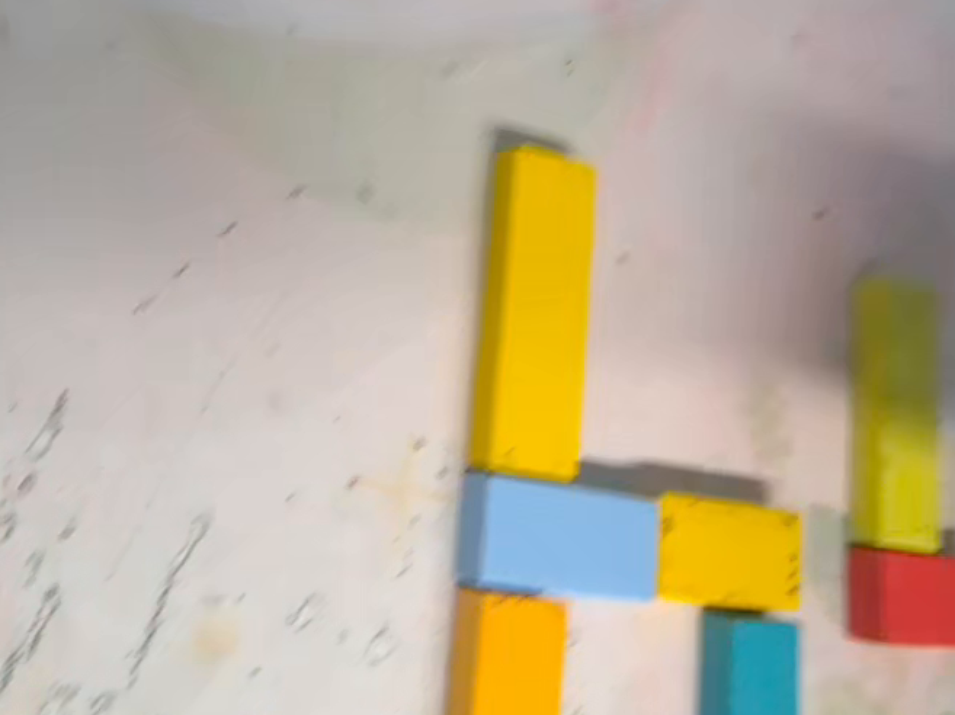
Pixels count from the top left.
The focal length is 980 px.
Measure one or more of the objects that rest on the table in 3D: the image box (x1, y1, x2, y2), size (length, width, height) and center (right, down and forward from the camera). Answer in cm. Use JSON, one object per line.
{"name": "light blue block", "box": [456, 472, 658, 602], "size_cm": [5.8, 2.9, 1.6], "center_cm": [2.1, 4.5, 29.6]}
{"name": "yellow block", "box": [467, 147, 595, 481], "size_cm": [8.8, 3.2, 1.5], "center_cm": [1.4, -1.5, 29.6]}

